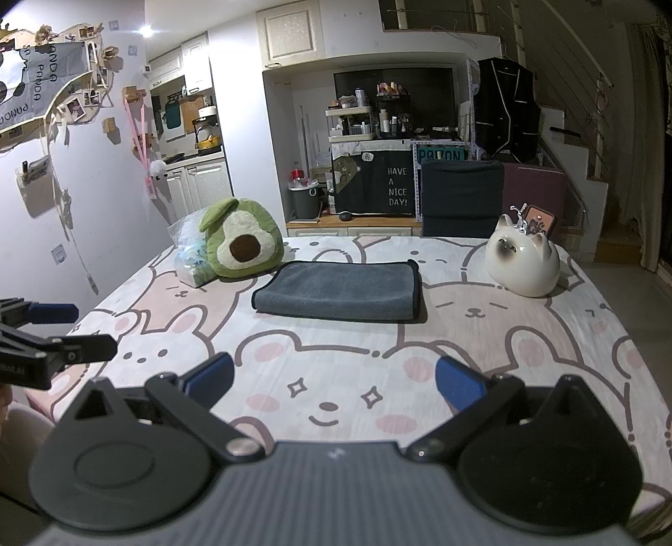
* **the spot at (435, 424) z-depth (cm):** 32.4
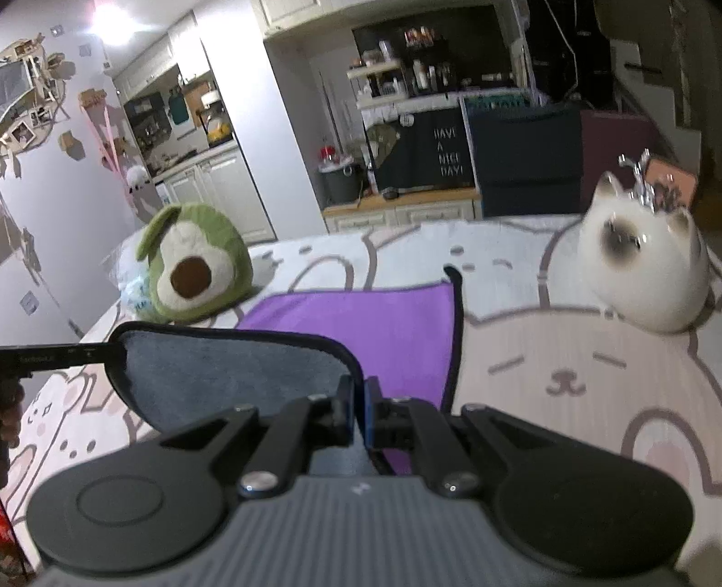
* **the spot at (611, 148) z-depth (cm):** 118.6
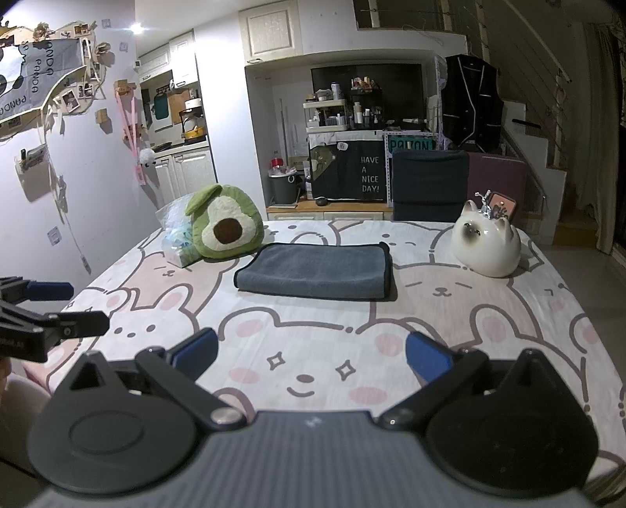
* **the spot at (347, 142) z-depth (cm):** 206.8
